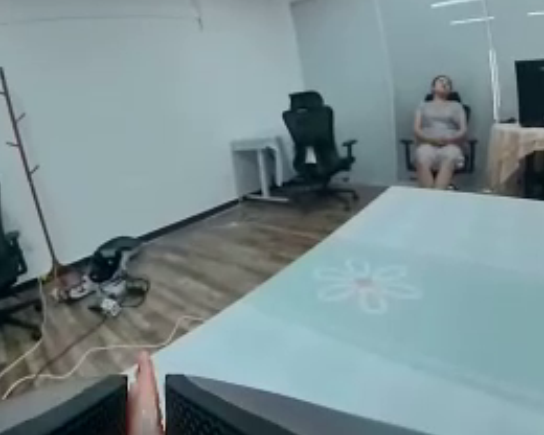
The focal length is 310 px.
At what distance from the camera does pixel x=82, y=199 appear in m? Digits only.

2.11

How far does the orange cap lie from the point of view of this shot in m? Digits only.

Not in frame

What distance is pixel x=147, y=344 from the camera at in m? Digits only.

1.40

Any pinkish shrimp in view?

No

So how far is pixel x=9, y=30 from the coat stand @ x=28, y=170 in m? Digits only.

1.08

